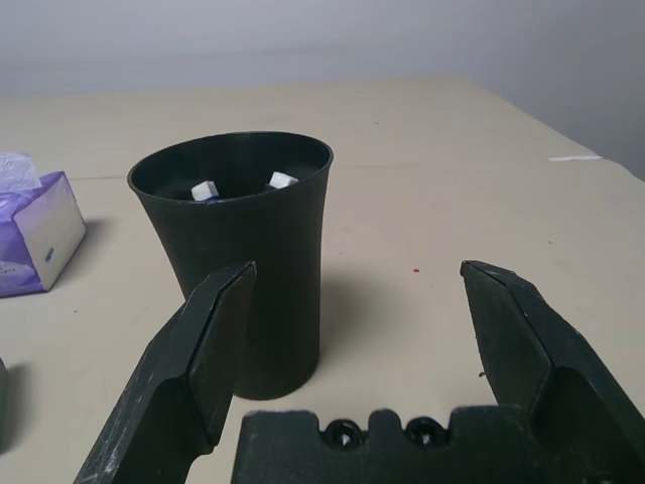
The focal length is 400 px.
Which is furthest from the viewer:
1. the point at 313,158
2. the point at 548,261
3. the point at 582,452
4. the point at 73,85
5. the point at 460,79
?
the point at 73,85

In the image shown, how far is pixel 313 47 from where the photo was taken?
1103 millimetres

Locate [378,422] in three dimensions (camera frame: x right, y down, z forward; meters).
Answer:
(0.010, 0.029, 0.063)

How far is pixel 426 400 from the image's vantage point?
7.68 inches

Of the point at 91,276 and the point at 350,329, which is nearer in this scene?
the point at 350,329

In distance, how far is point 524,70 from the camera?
3.711ft

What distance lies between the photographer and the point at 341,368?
216mm

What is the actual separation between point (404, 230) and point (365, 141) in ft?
0.842

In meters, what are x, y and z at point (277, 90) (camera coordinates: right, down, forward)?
(-0.095, -0.350, 0.930)

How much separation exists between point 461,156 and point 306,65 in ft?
2.553

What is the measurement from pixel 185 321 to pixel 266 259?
69mm

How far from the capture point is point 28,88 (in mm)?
1211

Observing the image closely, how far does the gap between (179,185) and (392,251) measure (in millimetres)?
178

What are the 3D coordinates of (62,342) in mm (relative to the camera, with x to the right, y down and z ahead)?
(-157, 63, 243)

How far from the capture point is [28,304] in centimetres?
27.9

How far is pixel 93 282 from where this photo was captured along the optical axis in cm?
29.7

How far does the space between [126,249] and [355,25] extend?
973 millimetres

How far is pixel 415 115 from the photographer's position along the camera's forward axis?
67.7 centimetres

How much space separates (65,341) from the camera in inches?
9.60

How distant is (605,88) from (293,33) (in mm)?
931

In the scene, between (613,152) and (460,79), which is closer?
(460,79)

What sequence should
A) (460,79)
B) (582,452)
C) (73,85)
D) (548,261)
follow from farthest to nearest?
(73,85)
(460,79)
(548,261)
(582,452)

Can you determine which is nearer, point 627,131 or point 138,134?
point 138,134
